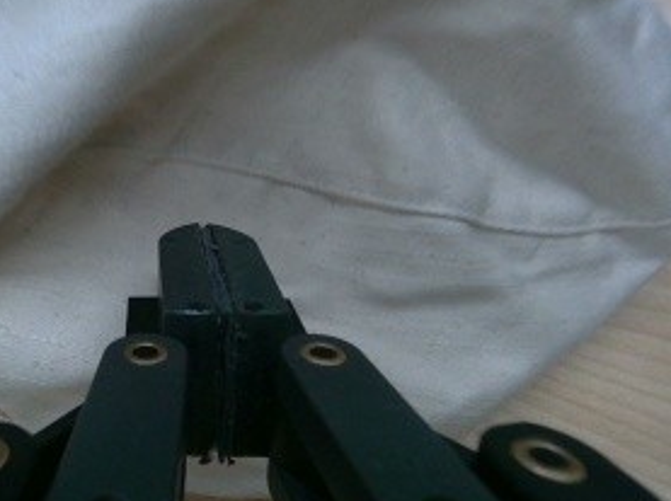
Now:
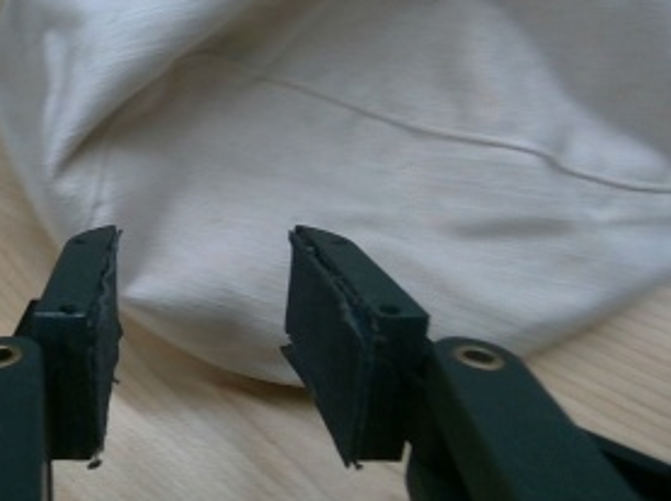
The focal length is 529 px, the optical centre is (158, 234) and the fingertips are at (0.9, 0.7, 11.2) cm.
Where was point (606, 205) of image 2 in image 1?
[531, 257]
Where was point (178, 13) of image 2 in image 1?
[17, 144]
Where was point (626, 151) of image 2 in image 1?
[548, 196]
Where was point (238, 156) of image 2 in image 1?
[148, 249]
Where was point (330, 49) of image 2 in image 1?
[232, 118]
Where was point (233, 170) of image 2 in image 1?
[146, 265]
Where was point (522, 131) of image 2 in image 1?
[440, 195]
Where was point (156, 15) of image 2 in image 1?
out of view
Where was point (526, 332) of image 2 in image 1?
[462, 409]
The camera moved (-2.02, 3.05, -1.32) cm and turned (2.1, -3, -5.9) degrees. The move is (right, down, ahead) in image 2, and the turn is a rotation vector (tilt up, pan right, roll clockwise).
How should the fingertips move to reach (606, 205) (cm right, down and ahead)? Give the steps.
In image 1: (531, 257)
Lens distortion: small
Corrected for the turn = (531, 257) rotated by (-2.1, 3, 5.9) degrees = (570, 319)
Shift in y = 319 - 205 = 114 px
Pixels from centre = 319 - 234 = 85 px
Depth = (focal length · move down - pixels from centre · move ahead) / shift = (529 · 3.05 - 85 · (-1.32)) / 114 = (1613.45 - (-112.2)) / 114 = 1725.65 / 114 = 15.1 cm
Right of the camera = (x - centre x) · depth / focal length = (606 - 158) · 15.1 / 529 = 12.8 cm
Down from the camera = (y - centre y) · depth / focal length = (205 - 234) · 15.1 / 529 = -0.8 cm
Offset = (right, down, depth) - fingertips = (12.8, -0.8, 15.1) - (0.9, 0.7, 11.2) = (11.9, -1.5, 3.9) cm
If I closed now, would that point be between the fingertips? no
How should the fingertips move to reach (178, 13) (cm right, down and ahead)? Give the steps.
In image 1: (17, 144)
Lens distortion: small
Corrected for the turn = (17, 144) rotated by (-2.1, 3, 5.9) degrees = (56, 152)
Shift in y = 152 - 13 = 139 px
Pixels from centre = 152 - 234 = -82 px
Depth = (focal length · move down - pixels from centre · move ahead) / shift = (529 · 3.05 - (-82) · (-1.32)) / 139 = (1613.45 - 108.24) / 139 = 1505.21 / 139 = 10.8 cm
Right of the camera = (x - centre x) · depth / focal length = (178 - 158) · 10.8 / 529 = 0.4 cm
Down from the camera = (y - centre y) · depth / focal length = (13 - 234) · 10.8 / 529 = -4.5 cm
Offset = (right, down, depth) - fingertips = (0.4, -4.5, 10.8) - (0.9, 0.7, 11.2) = (-0.5, -5.2, -0.4) cm
If I closed now, would that point be between the fingertips? no
